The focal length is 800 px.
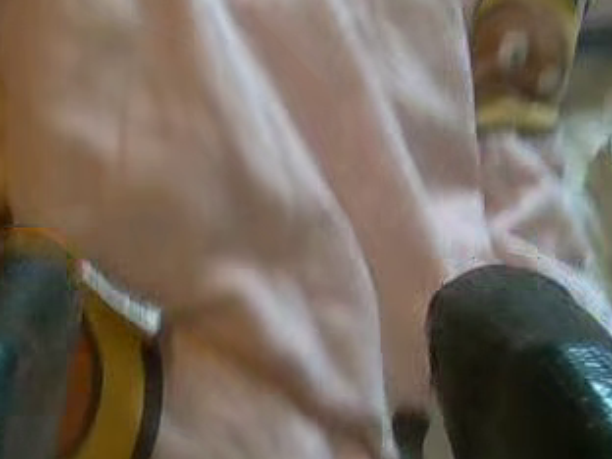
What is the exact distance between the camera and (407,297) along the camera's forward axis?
8.45 inches

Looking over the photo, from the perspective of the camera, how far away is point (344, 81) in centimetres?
22.3

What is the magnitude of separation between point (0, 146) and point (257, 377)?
0.089 metres

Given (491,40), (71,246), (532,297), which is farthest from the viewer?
(491,40)

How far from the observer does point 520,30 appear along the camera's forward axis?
304 mm

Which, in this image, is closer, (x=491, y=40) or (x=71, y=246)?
(x=71, y=246)

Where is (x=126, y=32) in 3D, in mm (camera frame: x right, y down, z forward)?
(-41, -44, 178)

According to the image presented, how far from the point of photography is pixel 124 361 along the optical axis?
17.2cm

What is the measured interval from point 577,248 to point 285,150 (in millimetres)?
130

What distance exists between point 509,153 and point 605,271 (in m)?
0.051

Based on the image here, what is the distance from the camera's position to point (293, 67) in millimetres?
215

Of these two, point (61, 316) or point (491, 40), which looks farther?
point (491, 40)

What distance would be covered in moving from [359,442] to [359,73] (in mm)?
100

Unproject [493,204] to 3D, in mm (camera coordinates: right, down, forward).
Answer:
(62, -8, 278)

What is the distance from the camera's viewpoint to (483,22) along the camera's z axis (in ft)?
0.988

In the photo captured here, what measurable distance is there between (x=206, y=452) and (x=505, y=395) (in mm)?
103

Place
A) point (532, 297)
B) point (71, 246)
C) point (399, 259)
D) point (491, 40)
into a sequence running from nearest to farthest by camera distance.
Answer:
point (532, 297) < point (71, 246) < point (399, 259) < point (491, 40)

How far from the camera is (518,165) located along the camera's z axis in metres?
0.287

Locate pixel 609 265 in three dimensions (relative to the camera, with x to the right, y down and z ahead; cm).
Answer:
(10.2, 1.3, 28.5)

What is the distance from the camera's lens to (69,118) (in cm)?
17.1

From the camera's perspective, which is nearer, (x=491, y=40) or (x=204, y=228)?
(x=204, y=228)

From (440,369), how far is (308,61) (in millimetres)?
131

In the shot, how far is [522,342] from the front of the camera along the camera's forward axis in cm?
8.2
